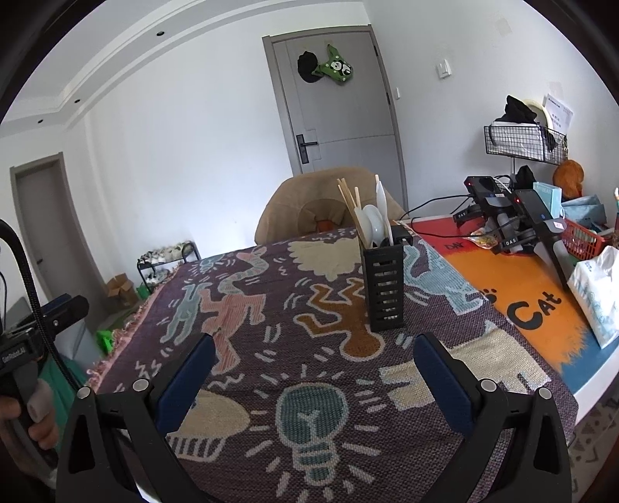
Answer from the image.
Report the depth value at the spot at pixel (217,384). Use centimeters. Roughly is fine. The spot at pixel (217,384) is at a depth of 27 centimeters.
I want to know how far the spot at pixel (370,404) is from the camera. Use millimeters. In this image, the depth of the spot at pixel (370,404) is roughly 208 millimeters.
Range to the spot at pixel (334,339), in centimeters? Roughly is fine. The spot at pixel (334,339) appears at a camera distance of 31 centimeters.
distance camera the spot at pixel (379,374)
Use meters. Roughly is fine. From where the picture was taken, the spot at pixel (379,374) is about 0.24 meters away.
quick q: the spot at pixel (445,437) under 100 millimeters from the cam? no
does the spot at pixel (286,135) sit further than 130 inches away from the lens no
